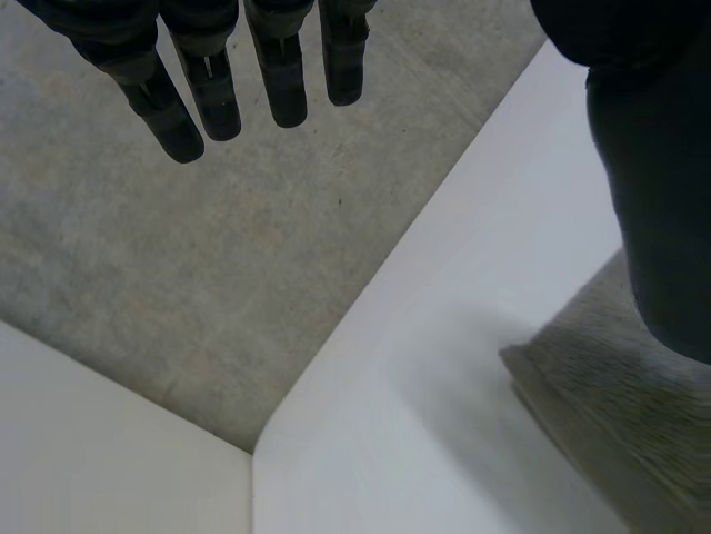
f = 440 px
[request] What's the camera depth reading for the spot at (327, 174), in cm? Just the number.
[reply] 57.6
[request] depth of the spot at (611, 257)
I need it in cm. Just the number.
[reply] 28.5
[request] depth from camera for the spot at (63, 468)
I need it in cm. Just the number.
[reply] 38.3
